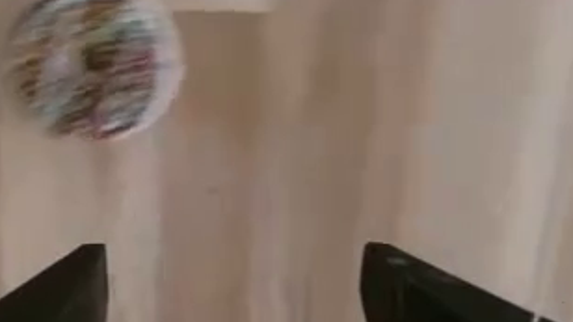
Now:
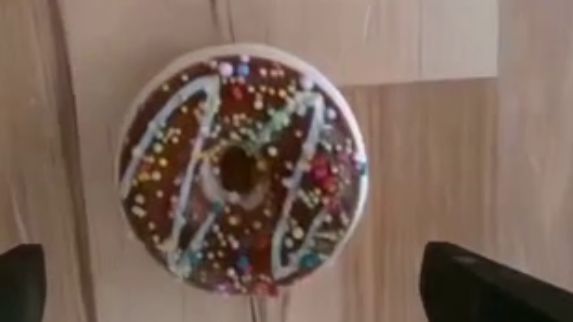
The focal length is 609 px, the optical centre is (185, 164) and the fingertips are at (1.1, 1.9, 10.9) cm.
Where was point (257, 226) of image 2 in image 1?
[95, 95]
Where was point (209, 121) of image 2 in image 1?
[70, 24]
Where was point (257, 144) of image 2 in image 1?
[100, 41]
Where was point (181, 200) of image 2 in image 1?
[47, 74]
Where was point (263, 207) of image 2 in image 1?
[100, 83]
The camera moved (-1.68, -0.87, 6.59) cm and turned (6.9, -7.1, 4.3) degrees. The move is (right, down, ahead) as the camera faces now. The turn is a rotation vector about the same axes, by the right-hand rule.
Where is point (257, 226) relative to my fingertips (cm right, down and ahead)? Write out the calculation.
Same point in image 1: (95, 95)
Lens distortion: small
Without the rotation = (95, 95) rotated by (-6.9, 7.1, -4.3) degrees = (169, 173)
Parallax in x = 169 - 257 = -88 px
Pixels from centre = 169 - 185 = -16 px
Depth = (focal length × move right - pixels from centre × move ahead) / parallax = (609 × (-1.68) - (-16) × 6.59) / (-88) = (-1023.12 - (-105.44)) / (-88) = -917.68 / (-88) = 10.4 cm
Right of the camera = (x - centre x) × depth / focal length = (257 - 185) × 10.4 / 609 = 1.2 cm
Down from the camera = (y - centre y) × depth / focal length = (226 - 164) × 10.4 / 609 = 1.1 cm
Offset = (right, down, depth) - fingertips = (1.2, 1.1, 10.4) - (1.1, 1.9, 10.9) = (0.1, -0.8, -0.5) cm
Is that point where the fingertips would close? yes
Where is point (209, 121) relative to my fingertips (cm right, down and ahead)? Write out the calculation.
Same point in image 1: (70, 24)
Lens distortion: small
Without the rotation = (70, 24) rotated by (-6.9, 7.1, -4.3) degrees = (141, 107)
Parallax in x = 141 - 209 = -68 px
Pixels from centre = 141 - 185 = -44 px
Depth = (focal length × move right - pixels from centre × move ahead) / parallax = (609 × (-1.68) - (-44) × 6.59) / (-68) = (-1023.12 - (-289.96)) / (-68) = -733.16 / (-68) = 10.8 cm
Right of the camera = (x - centre x) × depth / focal length = (209 - 185) × 10.8 / 609 = 0.4 cm
Down from the camera = (y - centre y) × depth / focal length = (121 - 164) × 10.8 / 609 = -0.8 cm
Offset = (right, down, depth) - fingertips = (0.4, -0.8, 10.8) - (1.1, 1.9, 10.9) = (-0.7, -2.7, -0.1) cm
Is that point where the fingertips would close? no
